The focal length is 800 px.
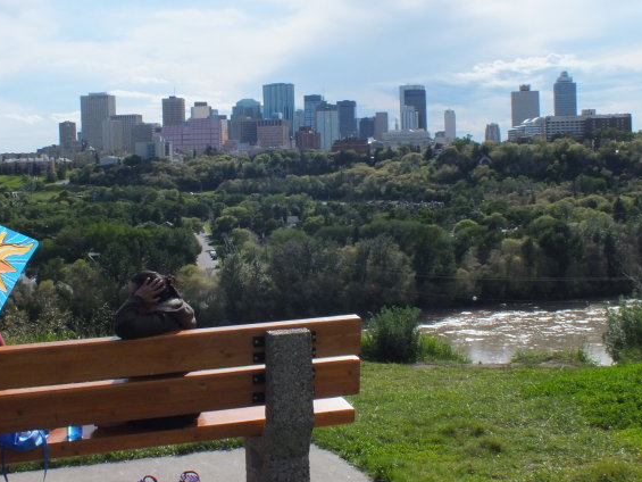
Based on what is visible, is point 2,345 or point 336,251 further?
point 336,251

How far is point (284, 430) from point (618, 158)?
248 ft

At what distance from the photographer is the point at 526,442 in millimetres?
4450

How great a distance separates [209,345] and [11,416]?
2.75 ft

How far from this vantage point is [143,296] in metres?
3.44

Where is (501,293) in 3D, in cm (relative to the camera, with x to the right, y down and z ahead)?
(949, 277, 4282)

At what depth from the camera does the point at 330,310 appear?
1624 inches

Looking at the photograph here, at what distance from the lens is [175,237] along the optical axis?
150 feet

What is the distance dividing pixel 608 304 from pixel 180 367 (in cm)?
976

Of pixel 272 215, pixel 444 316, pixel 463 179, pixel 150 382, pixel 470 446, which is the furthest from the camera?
pixel 463 179

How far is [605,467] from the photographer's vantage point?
12.6 ft

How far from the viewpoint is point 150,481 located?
3.80 meters

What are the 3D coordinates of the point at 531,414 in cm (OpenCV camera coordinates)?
(129, 107, 505)

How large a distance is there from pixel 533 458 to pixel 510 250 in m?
40.6

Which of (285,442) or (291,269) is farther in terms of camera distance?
(291,269)

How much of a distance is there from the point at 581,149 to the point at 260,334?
253 ft

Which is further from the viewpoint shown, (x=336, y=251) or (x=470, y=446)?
(x=336, y=251)

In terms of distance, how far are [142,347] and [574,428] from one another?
2.67 meters

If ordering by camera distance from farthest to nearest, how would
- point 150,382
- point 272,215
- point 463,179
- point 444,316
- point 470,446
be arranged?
1. point 463,179
2. point 272,215
3. point 444,316
4. point 470,446
5. point 150,382

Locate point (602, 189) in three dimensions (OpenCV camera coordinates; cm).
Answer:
(2317, -429, 6719)

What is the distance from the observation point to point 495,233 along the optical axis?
47.1 m

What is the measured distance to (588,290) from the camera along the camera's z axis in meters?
42.2

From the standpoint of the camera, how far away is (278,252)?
41.2 m
